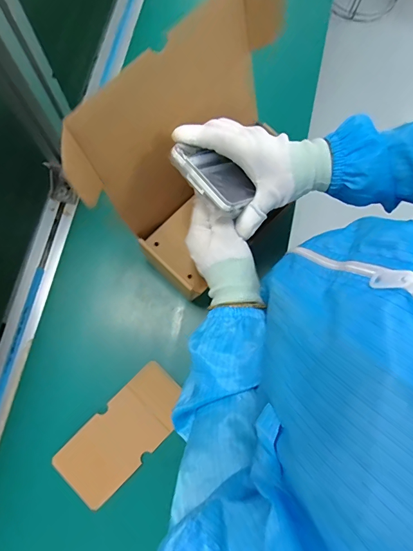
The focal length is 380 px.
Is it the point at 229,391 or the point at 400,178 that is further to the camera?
the point at 400,178

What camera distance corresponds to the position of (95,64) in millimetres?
595

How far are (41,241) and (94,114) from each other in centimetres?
26.4

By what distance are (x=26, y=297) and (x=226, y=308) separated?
0.302 m

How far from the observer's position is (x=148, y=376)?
0.481 meters

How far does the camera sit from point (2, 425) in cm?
47.0

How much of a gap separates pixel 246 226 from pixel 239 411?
168 millimetres

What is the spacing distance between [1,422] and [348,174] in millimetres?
492

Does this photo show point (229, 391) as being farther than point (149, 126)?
No

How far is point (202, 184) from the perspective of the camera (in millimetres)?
341

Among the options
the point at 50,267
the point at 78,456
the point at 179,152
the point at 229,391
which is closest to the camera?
the point at 229,391

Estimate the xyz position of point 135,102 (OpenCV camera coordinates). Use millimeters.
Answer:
(-66, -161, 349)

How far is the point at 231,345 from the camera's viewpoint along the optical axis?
1.076 feet

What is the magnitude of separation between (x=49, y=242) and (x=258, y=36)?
36.3 centimetres

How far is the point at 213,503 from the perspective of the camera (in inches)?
10.05

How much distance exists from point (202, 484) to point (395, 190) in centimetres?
31.6

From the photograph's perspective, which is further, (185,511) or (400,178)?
(400,178)

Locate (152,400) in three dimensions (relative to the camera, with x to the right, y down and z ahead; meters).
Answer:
(-0.068, 0.157, 0.475)

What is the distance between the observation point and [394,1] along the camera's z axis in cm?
193.2

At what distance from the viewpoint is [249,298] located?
1.153ft

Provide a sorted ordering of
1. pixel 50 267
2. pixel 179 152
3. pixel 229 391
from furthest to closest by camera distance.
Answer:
pixel 50 267
pixel 179 152
pixel 229 391

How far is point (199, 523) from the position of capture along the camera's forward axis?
0.833 feet

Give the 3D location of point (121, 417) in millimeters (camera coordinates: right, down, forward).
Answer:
(-105, 175, 466)
